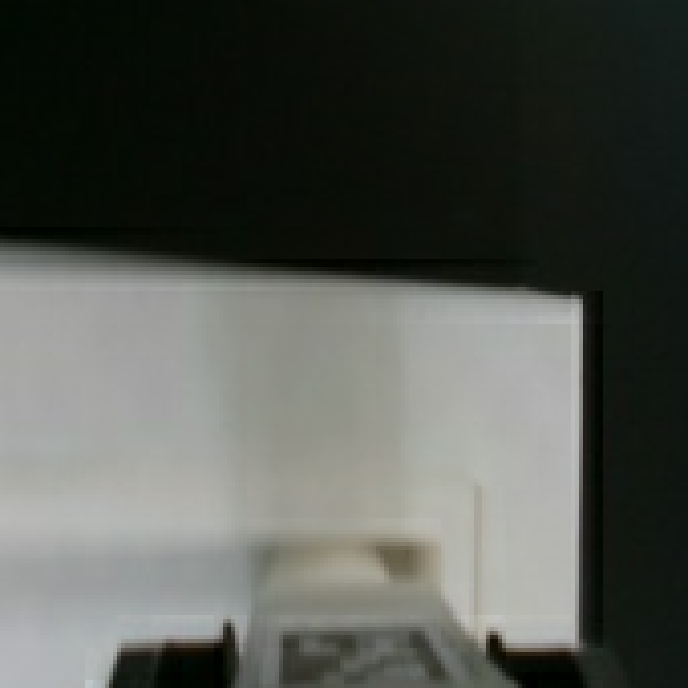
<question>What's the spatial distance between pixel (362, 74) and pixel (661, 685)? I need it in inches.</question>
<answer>roughly 5 inches</answer>
